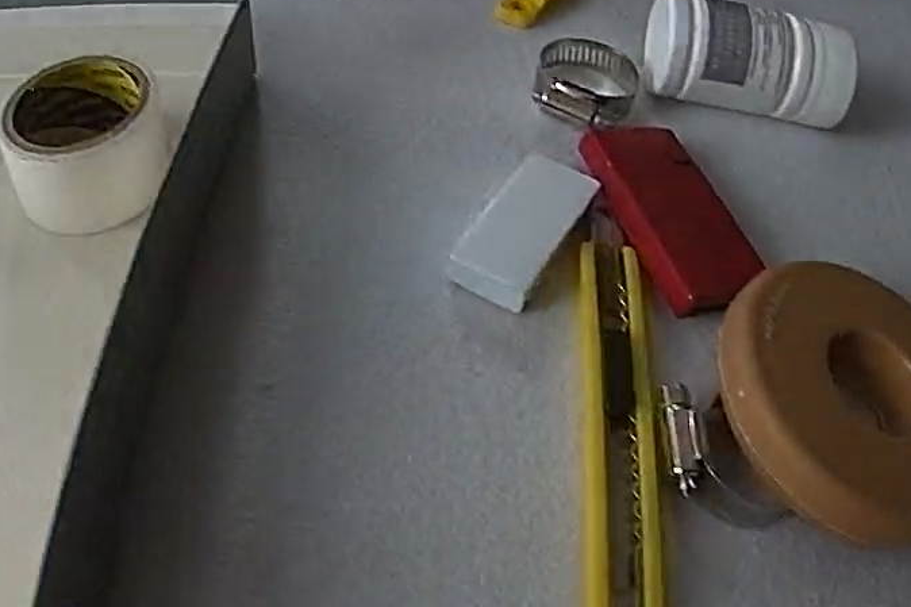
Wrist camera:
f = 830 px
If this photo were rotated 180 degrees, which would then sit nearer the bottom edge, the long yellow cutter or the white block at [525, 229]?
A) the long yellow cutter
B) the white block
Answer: B) the white block
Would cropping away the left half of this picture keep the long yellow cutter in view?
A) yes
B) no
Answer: A) yes
